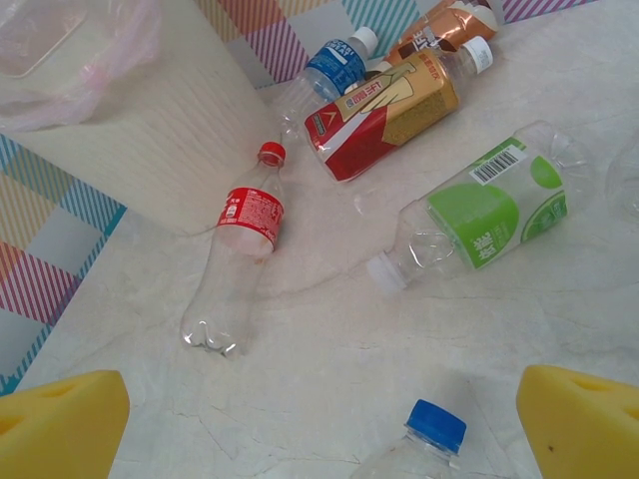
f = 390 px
the blue-label bottle at (334, 68) depth value (meters)	0.448
the blue-capped bottle at (436, 424) depth value (meters)	0.214
the slim red-label bottle at (245, 249) depth value (meters)	0.392
the green-label bottle at (479, 215) depth value (meters)	0.253
